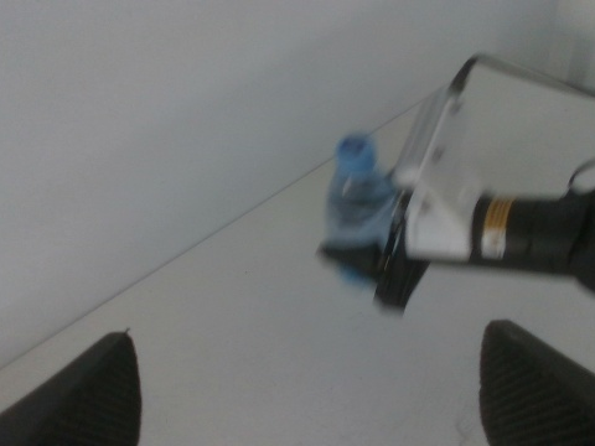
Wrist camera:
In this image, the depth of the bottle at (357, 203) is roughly 41.6 centimetres.
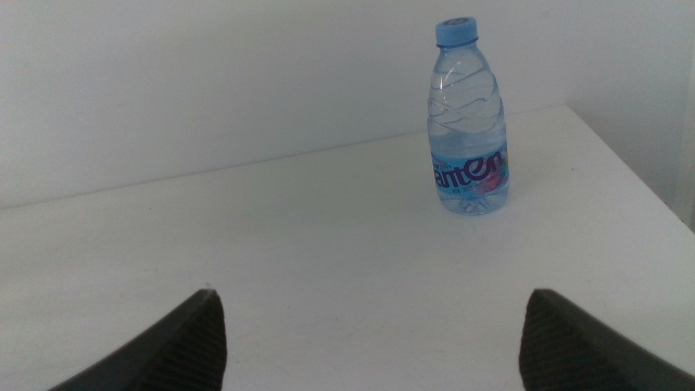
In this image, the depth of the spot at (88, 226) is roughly 57.0 centimetres.
